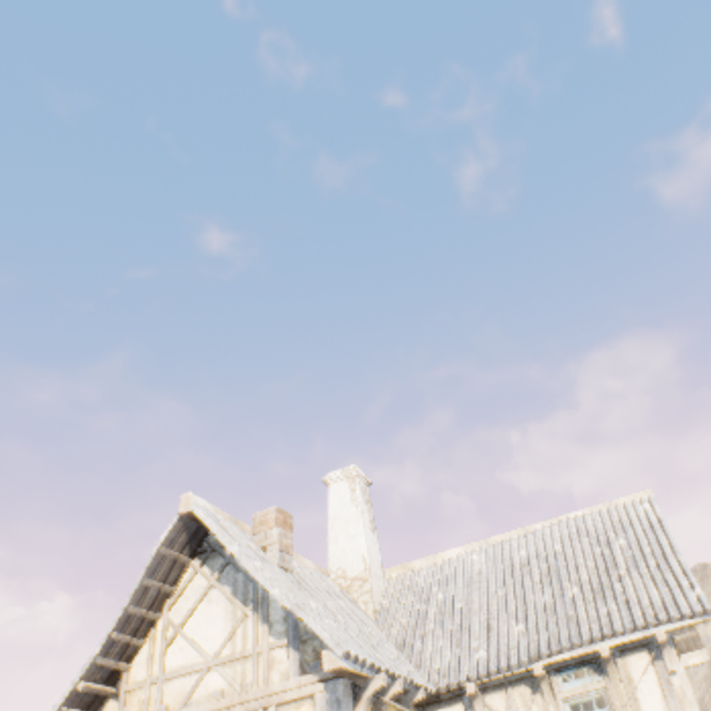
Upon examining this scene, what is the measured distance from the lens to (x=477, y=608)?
1310 cm

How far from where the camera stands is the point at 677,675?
1046 centimetres

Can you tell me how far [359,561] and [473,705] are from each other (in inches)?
165

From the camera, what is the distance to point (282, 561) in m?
11.9

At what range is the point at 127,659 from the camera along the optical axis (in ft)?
36.8

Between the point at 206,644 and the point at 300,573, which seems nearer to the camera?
the point at 206,644

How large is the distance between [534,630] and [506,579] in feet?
5.50

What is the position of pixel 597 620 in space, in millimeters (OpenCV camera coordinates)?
(4315, 4612, 11218)

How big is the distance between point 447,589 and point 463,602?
653 millimetres

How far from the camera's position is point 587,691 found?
10842 millimetres

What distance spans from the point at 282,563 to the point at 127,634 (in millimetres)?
2476

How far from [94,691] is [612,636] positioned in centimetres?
809

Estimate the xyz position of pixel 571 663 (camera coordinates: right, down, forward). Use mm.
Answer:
(3791, 5253, 11136)

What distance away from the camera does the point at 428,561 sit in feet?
50.1

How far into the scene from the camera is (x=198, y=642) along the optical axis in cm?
1096

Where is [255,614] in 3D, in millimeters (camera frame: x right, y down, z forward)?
(-1396, 3951, 10714)

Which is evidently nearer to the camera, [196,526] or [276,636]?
[276,636]

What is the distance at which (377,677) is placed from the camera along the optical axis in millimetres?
9692

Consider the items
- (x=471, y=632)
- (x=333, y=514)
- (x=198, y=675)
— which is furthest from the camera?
(x=333, y=514)

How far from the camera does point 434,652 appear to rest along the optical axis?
12.4 meters

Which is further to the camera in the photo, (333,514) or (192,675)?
(333,514)

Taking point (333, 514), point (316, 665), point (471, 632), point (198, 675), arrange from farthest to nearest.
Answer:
1. point (333, 514)
2. point (471, 632)
3. point (198, 675)
4. point (316, 665)

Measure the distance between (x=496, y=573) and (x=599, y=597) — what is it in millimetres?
2512
